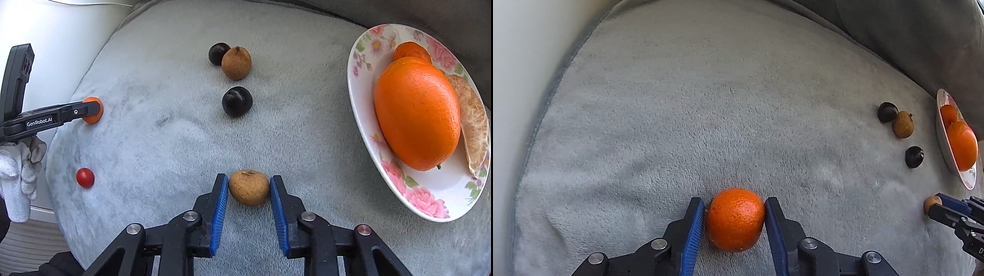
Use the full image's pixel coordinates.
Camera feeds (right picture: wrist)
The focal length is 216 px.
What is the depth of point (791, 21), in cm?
21.3
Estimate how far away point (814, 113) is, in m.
0.173
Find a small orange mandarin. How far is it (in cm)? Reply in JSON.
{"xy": [735, 220], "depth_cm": 10.3}
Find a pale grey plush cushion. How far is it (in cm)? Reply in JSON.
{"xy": [704, 97], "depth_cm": 15.5}
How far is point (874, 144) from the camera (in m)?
0.179
